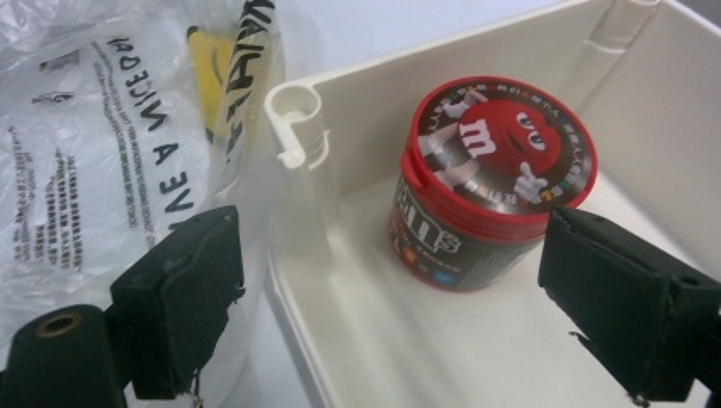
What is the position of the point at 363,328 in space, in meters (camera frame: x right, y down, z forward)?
(0.001, 0.056, 0.164)

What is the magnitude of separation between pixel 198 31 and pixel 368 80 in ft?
0.53

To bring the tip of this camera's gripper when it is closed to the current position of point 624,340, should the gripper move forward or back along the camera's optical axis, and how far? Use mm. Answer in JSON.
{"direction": "back", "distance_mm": 42}

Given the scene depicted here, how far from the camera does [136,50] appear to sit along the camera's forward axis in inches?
9.48

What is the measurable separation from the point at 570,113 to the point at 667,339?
96 millimetres

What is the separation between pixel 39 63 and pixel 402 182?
0.755 feet

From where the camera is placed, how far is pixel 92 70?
0.746ft

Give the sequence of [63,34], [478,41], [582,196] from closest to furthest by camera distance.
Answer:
1. [582,196]
2. [478,41]
3. [63,34]

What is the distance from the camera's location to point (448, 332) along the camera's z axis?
0.17 meters

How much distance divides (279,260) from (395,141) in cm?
7.8

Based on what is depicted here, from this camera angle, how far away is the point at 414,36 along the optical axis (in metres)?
0.27

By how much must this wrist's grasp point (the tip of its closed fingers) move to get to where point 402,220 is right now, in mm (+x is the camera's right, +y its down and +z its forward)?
(9, 0, 44)

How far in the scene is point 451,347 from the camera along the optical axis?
0.16 metres

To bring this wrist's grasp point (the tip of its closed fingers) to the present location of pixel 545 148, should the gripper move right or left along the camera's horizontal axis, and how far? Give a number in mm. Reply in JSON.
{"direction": "right", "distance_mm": 53}

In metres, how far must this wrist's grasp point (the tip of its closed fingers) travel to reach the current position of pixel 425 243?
0.04

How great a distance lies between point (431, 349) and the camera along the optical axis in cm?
16.2

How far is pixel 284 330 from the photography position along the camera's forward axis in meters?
0.16

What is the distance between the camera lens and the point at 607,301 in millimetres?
74

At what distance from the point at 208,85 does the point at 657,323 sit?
0.23 m

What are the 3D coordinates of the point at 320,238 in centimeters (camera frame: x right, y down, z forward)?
(-1.6, 1.4, 15.1)

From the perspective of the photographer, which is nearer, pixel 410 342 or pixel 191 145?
pixel 410 342

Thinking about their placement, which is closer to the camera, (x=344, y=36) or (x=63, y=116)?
(x=63, y=116)

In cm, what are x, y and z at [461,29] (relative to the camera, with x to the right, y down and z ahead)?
(7.7, -13.2, 27.9)

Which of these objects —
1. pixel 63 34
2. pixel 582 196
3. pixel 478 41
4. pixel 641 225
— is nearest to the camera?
pixel 582 196

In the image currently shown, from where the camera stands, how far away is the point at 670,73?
0.574 feet

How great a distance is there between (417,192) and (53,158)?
0.20 metres

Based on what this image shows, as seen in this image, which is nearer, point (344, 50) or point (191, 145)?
point (191, 145)
